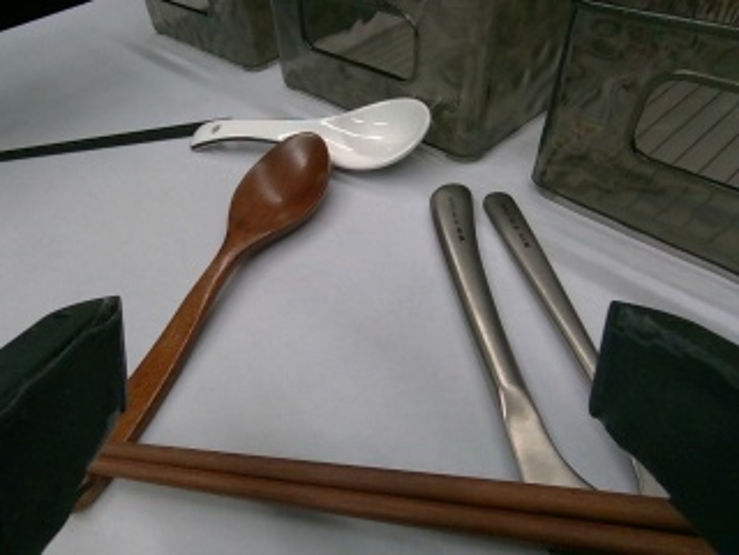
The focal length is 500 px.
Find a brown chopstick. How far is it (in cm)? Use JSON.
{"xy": [543, 514], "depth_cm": 12.0}
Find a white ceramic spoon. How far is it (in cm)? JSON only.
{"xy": [372, 132], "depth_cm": 24.1}
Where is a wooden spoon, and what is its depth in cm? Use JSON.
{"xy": [278, 195], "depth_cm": 21.7}
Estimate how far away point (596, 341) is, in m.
0.163
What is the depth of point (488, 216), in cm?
20.9
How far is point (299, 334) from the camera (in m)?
0.183
